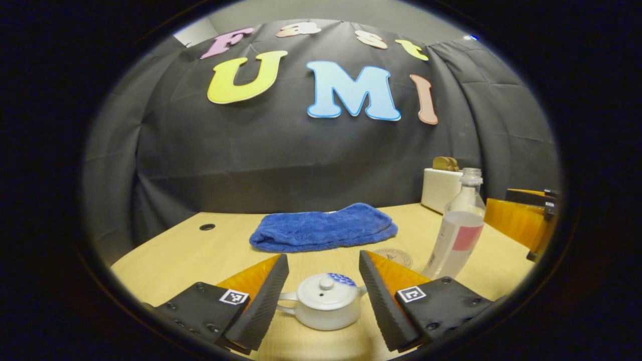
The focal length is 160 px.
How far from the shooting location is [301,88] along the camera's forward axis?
1.674 ft

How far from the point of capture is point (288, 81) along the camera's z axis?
19.65 inches

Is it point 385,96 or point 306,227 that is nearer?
point 306,227

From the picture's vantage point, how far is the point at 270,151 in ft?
1.768

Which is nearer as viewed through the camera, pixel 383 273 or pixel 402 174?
pixel 383 273

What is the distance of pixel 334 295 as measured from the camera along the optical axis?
0.363 ft

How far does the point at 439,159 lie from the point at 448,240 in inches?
17.06

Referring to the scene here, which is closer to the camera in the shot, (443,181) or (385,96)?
(443,181)

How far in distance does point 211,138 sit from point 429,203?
87.7 cm

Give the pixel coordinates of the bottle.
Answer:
[459,230]

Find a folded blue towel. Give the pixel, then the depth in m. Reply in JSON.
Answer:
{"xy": [325, 231], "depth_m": 0.371}

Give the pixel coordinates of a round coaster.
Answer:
(394,257)

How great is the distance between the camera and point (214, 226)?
434 mm

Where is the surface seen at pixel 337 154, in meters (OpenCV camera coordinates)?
(0.058, -0.125, 0.565)

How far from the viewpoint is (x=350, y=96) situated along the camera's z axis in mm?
527

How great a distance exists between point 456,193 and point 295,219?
1.602ft

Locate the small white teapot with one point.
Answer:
(325, 307)

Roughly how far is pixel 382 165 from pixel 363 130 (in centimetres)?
16.8

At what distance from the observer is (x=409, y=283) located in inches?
2.82

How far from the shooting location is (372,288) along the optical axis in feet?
0.278

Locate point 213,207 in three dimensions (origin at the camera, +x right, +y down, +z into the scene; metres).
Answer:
(-0.452, 0.107, 0.560)
